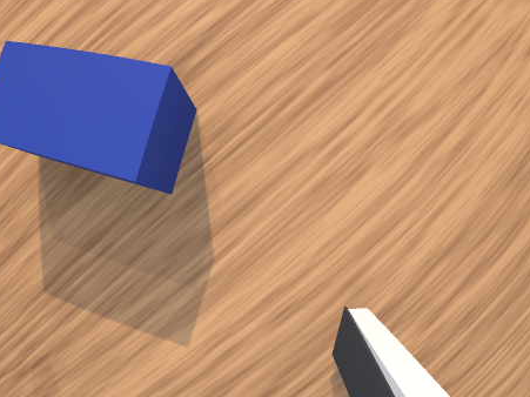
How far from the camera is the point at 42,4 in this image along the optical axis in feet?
0.411

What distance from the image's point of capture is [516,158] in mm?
122

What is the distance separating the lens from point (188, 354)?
0.117 meters

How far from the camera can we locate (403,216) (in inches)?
4.74

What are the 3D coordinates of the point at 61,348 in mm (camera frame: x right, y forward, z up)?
(-67, 117, -51)

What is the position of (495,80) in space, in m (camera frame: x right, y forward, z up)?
(0.083, 0.124, 0.041)

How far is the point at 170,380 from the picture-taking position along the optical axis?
0.382 ft

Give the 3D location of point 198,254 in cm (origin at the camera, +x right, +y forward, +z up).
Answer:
(-2.0, 11.9, -1.7)

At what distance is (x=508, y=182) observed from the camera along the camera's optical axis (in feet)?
0.398

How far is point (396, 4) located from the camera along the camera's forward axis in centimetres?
12.5

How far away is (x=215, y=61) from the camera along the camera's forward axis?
0.123 m

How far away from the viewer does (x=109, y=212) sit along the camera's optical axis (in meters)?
0.120

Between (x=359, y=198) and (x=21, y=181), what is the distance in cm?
11.2
